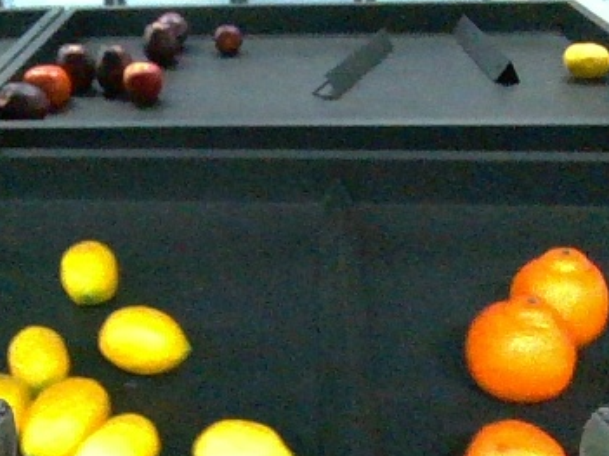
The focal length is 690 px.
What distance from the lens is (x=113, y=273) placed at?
0.746 meters

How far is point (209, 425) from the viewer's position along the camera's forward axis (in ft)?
1.936

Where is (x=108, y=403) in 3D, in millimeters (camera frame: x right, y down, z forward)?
(-166, 149, 566)

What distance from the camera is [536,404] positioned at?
619 mm

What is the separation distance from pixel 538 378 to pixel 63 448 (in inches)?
15.46

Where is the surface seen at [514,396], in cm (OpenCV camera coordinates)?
(17.9, 14.5, 60.0)

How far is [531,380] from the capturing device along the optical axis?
1.927 feet

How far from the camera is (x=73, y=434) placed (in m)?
0.524

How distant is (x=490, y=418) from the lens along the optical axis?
1.985ft

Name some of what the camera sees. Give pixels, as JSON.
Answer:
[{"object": "raised divider", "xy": [340, 373]}, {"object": "back tray", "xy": [415, 94]}]

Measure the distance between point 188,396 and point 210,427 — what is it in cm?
4.5

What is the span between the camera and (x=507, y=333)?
0.601 meters

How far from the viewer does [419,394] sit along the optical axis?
629mm
